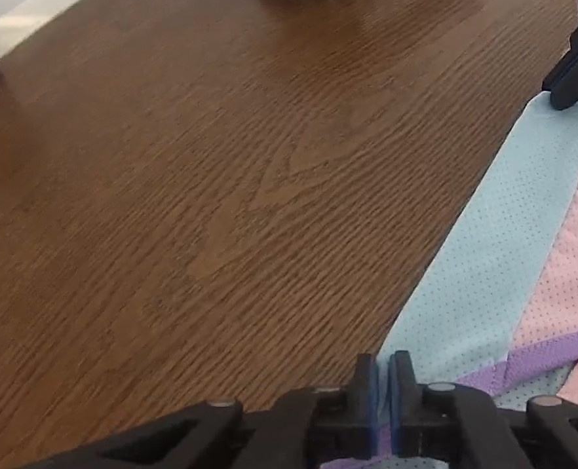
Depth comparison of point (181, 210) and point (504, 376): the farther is point (181, 210).
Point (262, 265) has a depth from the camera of 204 mm.
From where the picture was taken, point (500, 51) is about 261 mm away.
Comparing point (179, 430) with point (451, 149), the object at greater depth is point (451, 149).
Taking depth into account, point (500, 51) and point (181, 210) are 205 mm apart.
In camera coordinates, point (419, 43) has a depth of 274 mm.
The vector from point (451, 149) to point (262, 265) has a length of 105 mm.
